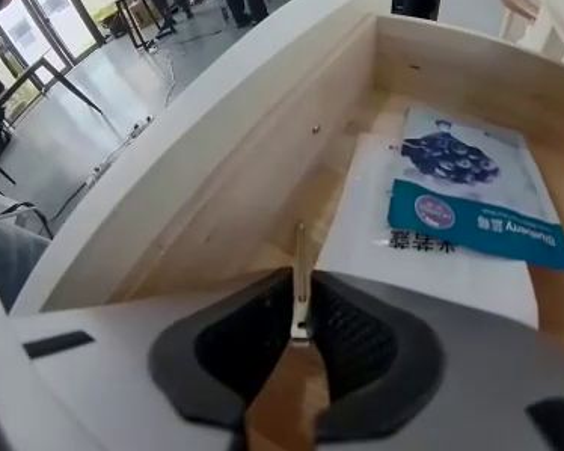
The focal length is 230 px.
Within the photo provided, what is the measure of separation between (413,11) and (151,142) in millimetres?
1513

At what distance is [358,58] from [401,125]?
0.070 metres

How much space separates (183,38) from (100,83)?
3.769 ft

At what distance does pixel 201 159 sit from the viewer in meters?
0.088

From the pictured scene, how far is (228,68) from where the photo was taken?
0.090m

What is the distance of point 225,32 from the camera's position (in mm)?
1750

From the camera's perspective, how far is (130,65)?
1970mm

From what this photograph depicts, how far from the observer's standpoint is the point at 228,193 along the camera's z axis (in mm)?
108

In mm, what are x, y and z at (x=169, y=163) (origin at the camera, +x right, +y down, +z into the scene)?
(-42, -21, 79)

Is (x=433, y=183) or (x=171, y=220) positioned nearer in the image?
(x=171, y=220)

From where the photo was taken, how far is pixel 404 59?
0.485 ft

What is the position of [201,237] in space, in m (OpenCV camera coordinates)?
(-0.037, 0.006, 0.107)

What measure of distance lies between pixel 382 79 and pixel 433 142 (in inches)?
3.51

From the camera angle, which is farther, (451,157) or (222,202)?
(451,157)

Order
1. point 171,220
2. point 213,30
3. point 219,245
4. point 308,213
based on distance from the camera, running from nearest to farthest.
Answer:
point 171,220 → point 219,245 → point 308,213 → point 213,30

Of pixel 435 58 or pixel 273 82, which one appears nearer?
pixel 273 82

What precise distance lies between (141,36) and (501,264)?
12.188 ft

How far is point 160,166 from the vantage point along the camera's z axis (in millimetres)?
77

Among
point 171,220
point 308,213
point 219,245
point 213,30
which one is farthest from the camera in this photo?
point 213,30

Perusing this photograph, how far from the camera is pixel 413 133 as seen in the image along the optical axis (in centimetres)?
15.3

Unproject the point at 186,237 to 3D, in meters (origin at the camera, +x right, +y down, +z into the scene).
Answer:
(-0.042, 0.006, 0.100)

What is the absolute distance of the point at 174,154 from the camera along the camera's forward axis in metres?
0.079

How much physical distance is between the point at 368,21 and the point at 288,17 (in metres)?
0.078
